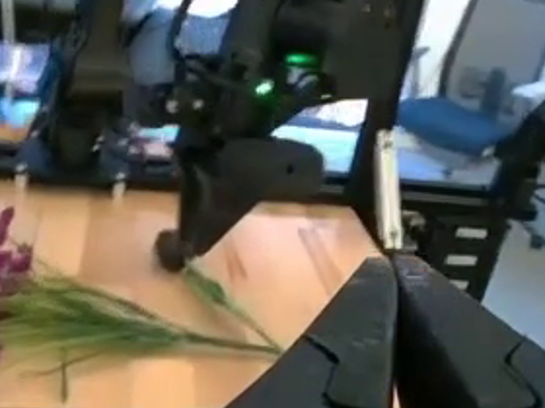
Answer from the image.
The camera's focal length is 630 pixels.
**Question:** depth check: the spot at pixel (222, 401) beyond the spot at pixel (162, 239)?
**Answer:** no

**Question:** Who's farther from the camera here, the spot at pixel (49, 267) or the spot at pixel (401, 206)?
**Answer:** the spot at pixel (401, 206)

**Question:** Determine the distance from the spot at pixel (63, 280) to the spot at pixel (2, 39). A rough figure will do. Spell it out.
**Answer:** sixty-five centimetres

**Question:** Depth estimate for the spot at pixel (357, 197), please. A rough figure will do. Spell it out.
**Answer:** eighty-three centimetres

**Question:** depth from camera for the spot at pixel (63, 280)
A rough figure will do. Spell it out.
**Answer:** fifty-four centimetres

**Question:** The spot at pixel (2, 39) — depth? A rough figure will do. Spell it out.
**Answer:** one hundred four centimetres

